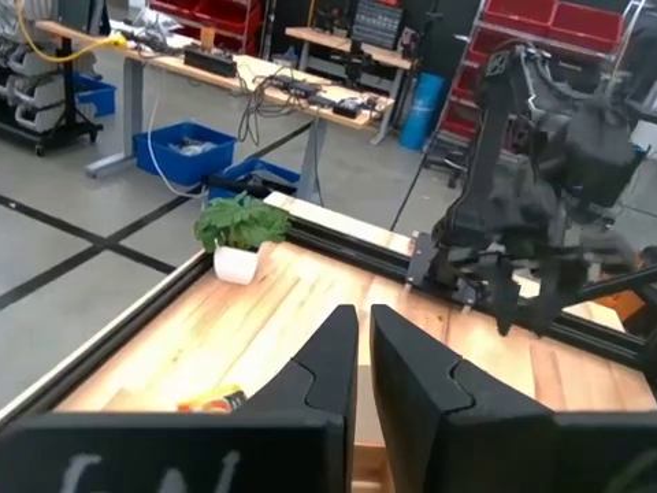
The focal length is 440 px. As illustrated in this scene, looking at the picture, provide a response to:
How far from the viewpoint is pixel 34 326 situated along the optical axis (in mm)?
1563

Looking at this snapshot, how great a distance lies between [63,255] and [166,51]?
110.6cm

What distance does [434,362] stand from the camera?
0.07 metres

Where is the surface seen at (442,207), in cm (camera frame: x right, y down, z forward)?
(87.2, -29.9, 340.7)

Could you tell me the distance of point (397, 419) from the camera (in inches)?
3.19

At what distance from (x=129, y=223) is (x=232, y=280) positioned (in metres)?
1.79

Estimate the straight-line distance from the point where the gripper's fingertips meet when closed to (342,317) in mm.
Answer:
14

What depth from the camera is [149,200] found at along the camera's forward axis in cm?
249.1

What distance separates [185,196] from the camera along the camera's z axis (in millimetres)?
2614

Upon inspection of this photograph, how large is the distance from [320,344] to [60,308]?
6.228ft

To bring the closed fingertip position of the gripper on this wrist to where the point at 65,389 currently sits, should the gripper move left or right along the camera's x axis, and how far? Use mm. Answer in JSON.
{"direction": "left", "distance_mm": 289}

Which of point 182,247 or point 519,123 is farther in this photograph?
point 182,247

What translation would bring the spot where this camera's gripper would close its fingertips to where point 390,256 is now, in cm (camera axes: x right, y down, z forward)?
(10.8, -0.1, 73.3)

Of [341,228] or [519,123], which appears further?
[341,228]

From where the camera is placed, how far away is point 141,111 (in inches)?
108.71

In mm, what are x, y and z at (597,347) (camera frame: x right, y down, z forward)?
(456, 171, 750)

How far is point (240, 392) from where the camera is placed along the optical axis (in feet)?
1.70

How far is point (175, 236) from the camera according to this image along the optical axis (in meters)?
2.24

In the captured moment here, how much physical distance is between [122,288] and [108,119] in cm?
192.7

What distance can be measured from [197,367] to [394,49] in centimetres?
398.1

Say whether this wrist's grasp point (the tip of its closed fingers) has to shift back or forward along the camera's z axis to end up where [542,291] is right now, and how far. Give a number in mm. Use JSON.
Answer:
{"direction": "forward", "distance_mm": 325}

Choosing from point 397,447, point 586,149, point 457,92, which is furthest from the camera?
point 457,92

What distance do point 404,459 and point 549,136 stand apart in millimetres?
453

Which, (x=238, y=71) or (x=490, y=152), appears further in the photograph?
(x=238, y=71)

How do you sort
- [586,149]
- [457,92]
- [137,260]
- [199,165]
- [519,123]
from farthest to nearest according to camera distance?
[457,92] > [199,165] > [137,260] > [519,123] > [586,149]

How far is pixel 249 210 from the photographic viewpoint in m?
0.64

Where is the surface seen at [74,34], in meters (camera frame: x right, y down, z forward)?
(-1.269, -1.056, 2.185)
